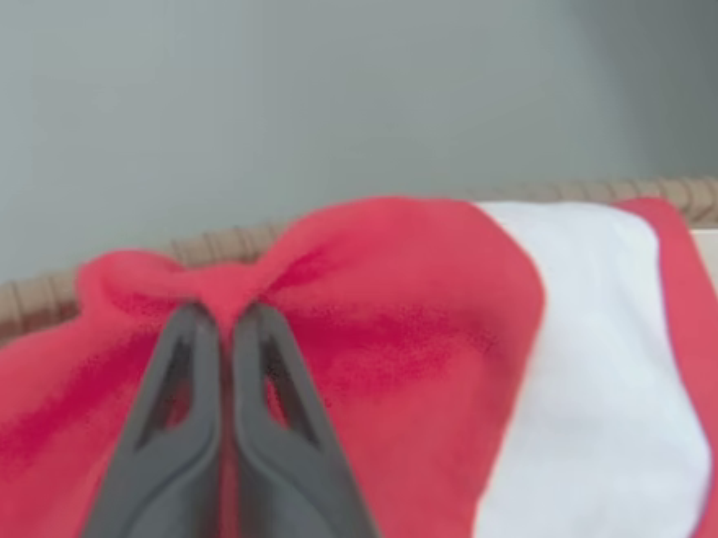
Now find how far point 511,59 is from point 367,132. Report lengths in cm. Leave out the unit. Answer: 8.9
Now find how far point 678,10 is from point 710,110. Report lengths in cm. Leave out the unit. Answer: 5.7
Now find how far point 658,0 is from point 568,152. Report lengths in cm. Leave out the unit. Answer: 11.5
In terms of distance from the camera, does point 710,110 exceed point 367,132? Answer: yep
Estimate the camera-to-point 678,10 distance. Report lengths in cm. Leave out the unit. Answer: 43.2
